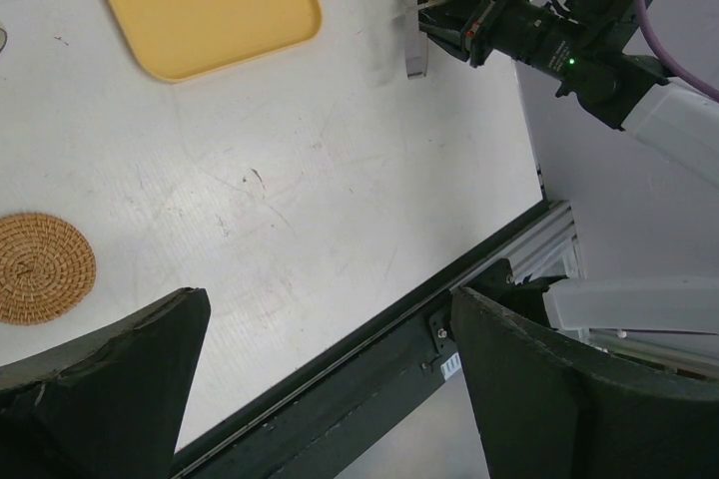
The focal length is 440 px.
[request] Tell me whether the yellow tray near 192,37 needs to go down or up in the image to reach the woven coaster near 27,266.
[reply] down
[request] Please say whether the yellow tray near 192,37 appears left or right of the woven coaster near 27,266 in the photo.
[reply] right
